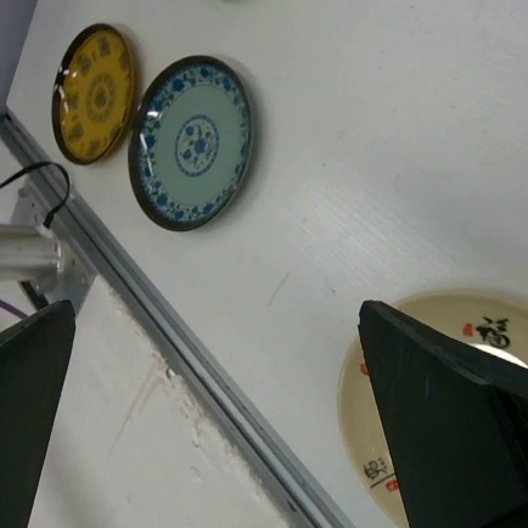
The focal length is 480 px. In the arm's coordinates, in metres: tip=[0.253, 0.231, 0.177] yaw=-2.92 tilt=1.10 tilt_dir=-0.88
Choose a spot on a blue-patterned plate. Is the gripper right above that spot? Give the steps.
Blue-patterned plate: at (191, 141)
Where the gripper would land: (415, 294)
Gap right in the picture: about -0.190 m
Gap up in the picture: about 0.129 m
Picture right, in the arm's axes = (cos(yaw), sin(yaw)) = (cos(-2.92), sin(-2.92)) = (-0.976, -0.220)
Picture up, in the arm's axes = (-sin(yaw), cos(yaw)) = (0.220, -0.976)
Move = gap right * picture right + gap up * picture up = -0.190 * (-0.976, -0.220) + 0.129 * (0.220, -0.976) = (0.214, -0.084) m
Goal = tip + move = (0.253, 0.231) + (0.214, -0.084) = (0.467, 0.147) m
Distance to move = sqrt(0.214^2 + (-0.084)^2) = 0.230 m
Lined up (within 0.02 m)? 0.230 >= 0.02, so no
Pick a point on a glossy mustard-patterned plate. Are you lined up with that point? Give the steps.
Glossy mustard-patterned plate: at (94, 90)
Where the gripper would land: (415, 294)
Gap right in the picture: about -0.338 m
Gap up in the picture: about 0.215 m
Picture right, in the arm's axes = (cos(yaw), sin(yaw)) = (cos(-2.92), sin(-2.92)) = (-0.976, -0.220)
Picture up, in the arm's axes = (-sin(yaw), cos(yaw)) = (0.220, -0.976)
Move = gap right * picture right + gap up * picture up = -0.338 * (-0.976, -0.220) + 0.215 * (0.220, -0.976) = (0.377, -0.135) m
Goal = tip + move = (0.253, 0.231) + (0.377, -0.135) = (0.630, 0.096) m
Distance to move = sqrt(0.377^2 + (-0.135)^2) = 0.400 m
Lined up (within 0.02 m)? 0.400 >= 0.02, so no
